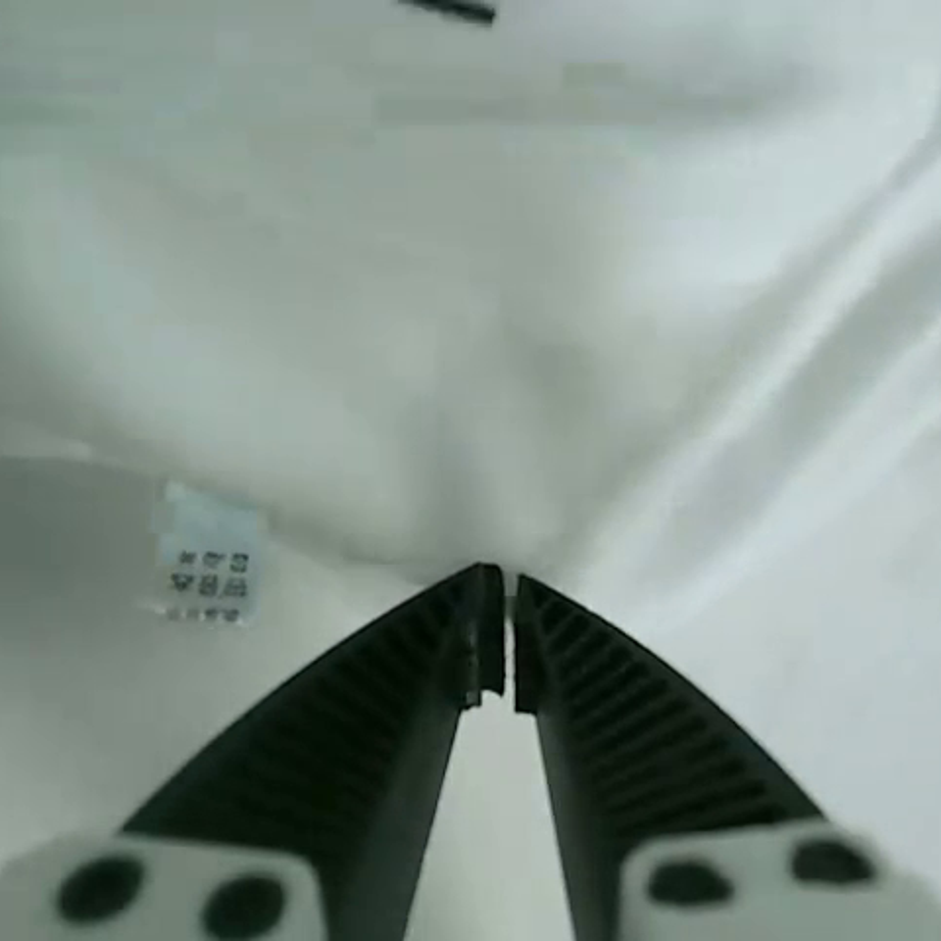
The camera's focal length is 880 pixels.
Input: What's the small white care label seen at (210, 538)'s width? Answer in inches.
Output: It measures about 0.7 inches.
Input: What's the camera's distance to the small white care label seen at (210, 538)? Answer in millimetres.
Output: Looks like 160 millimetres.
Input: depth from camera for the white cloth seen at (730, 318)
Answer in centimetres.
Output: 14.1 centimetres, roughly.
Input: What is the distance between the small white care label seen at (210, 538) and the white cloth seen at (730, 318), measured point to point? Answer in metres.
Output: Roughly 0.099 metres.
